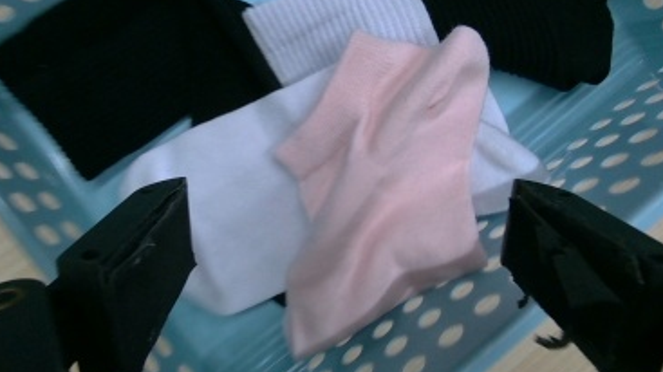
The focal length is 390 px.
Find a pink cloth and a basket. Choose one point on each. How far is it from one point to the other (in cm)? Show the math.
Pink cloth: pixel (374, 156), depth ≈ 14.8 cm
Basket: pixel (609, 132), depth ≈ 16.6 cm
Gap across the image ≈ 10.4 cm
Depth gap = 16.6 - 14.8 = 1.8 cm
Total distance = √(gap across the image² + depth gap²) = √(10.4² + 1.8²) = 10.6 cm
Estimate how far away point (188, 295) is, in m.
0.176
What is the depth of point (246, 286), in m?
0.176
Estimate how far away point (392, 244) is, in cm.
14.7
